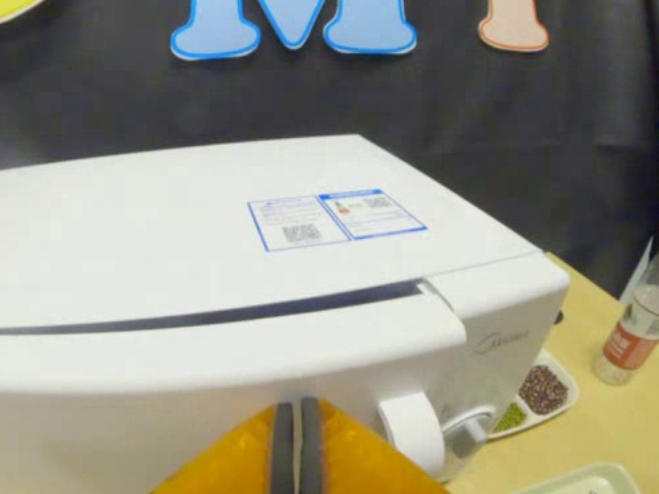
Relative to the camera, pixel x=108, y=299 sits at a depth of 15.7 centimetres.
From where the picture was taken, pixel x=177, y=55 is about 46.7 centimetres away.
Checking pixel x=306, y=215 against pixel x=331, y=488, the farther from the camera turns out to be pixel x=306, y=215.
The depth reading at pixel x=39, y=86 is 41.1 centimetres.
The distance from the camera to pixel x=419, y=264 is 19.2 centimetres.
